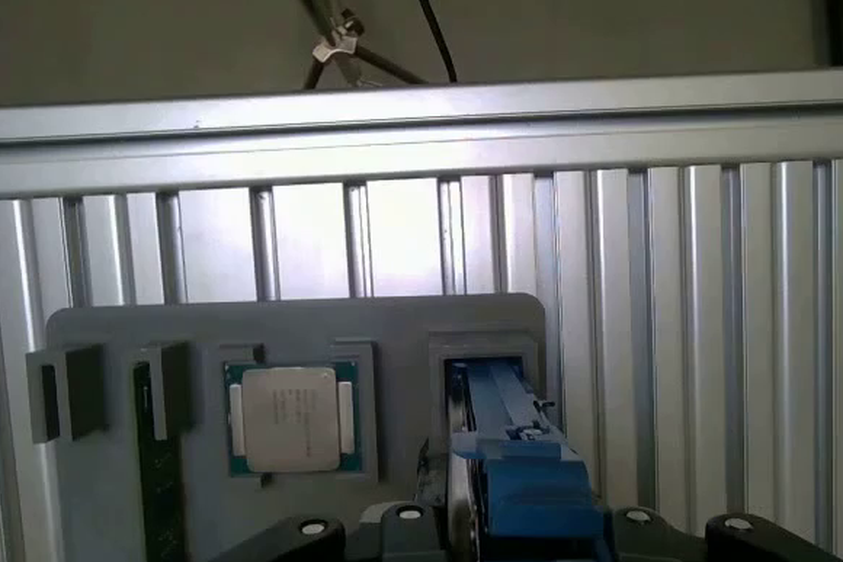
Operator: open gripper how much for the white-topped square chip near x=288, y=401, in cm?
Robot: The white-topped square chip near x=288, y=401: about 3.6 centimetres.
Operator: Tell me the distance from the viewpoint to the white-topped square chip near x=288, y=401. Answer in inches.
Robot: About 8.7 inches.
